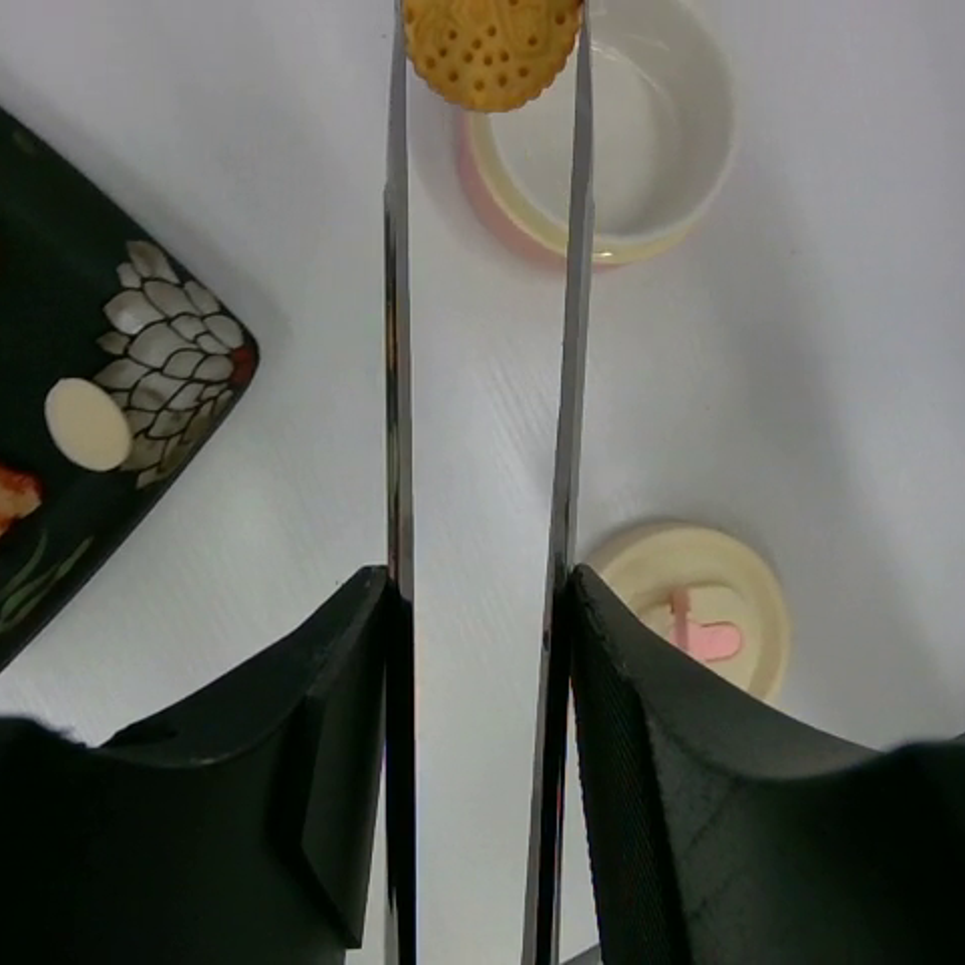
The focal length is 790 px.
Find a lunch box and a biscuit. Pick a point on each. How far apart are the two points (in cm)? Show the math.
Lunch box: at (642, 121), depth ≈ 35.3 cm
Biscuit: at (491, 49), depth ≈ 20.7 cm
Offset in the image plane ≈ 8.7 cm
Depth offset = 35.3 - 20.7 = 14.6 cm
Straight-line distance = √(offset in the image plane² + depth offset²) = √(8.7² + 14.6²) = 17.0 cm
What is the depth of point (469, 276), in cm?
35.9
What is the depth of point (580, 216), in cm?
32.6
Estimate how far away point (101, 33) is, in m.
0.321
